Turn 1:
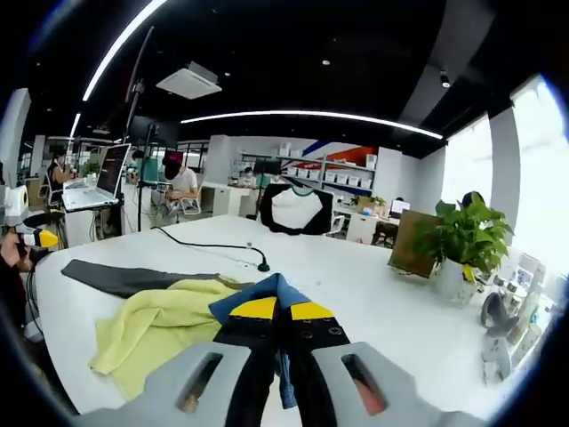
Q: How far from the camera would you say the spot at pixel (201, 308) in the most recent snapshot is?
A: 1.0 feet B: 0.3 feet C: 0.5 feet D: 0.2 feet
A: A
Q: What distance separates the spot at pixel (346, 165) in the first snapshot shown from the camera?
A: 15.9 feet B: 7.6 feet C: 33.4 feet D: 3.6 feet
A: A
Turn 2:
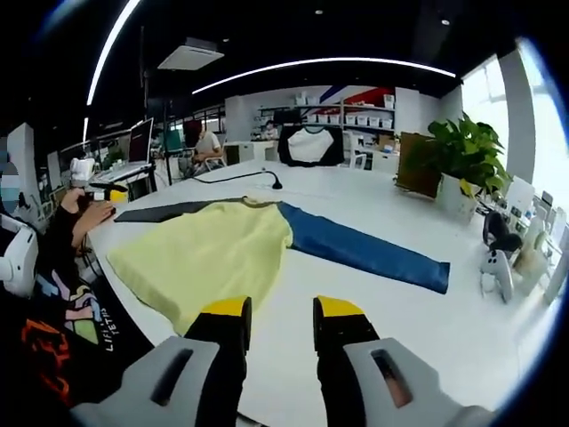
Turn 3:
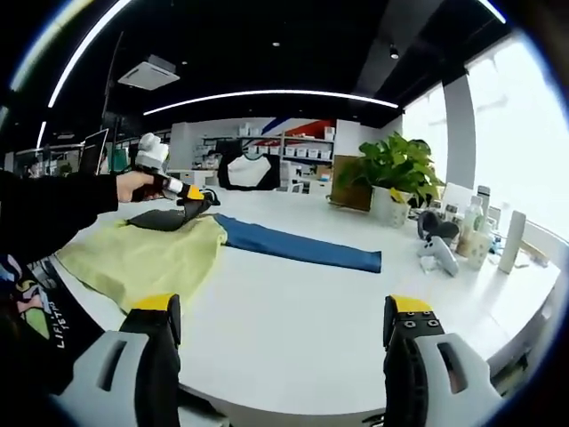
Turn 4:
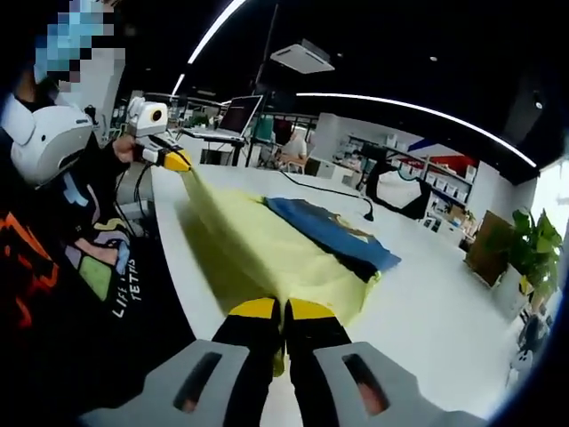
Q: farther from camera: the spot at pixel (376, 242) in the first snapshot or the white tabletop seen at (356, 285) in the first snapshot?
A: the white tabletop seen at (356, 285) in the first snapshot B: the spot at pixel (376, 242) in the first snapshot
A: B
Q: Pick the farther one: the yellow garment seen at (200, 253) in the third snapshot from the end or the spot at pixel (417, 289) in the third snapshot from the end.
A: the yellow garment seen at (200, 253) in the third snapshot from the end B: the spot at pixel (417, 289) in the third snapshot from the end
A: A
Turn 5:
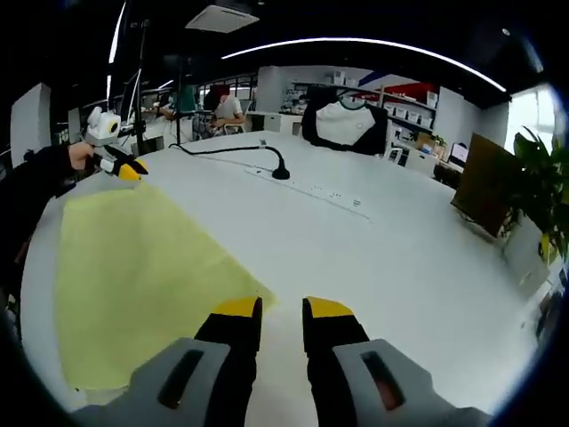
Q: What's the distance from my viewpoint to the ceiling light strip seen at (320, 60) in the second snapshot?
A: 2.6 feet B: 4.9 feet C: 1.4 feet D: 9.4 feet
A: D
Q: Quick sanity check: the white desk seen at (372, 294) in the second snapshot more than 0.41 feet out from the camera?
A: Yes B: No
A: A
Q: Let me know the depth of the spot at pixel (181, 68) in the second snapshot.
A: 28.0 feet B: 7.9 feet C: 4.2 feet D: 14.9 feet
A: B
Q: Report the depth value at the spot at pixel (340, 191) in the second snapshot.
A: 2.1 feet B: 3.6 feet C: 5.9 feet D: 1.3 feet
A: A
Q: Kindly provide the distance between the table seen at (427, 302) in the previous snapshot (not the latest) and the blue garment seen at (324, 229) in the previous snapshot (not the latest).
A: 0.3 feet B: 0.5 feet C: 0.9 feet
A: C
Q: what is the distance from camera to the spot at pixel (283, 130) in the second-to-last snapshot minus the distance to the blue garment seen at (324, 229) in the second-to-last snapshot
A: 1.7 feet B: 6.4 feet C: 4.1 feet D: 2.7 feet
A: B
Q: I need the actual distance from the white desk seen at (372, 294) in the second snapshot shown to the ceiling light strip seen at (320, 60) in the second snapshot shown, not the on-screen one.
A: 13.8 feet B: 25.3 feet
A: A
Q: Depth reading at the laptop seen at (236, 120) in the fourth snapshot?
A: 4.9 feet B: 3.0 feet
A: B
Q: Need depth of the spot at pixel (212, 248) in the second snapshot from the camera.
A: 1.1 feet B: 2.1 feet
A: A
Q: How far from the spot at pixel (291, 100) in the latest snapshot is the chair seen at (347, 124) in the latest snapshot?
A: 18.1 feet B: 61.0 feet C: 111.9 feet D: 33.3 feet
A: A
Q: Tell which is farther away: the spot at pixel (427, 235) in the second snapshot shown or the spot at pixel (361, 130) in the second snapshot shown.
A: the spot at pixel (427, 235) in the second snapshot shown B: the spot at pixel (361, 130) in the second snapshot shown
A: B
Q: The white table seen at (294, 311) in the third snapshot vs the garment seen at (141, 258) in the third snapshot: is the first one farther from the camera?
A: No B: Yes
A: A
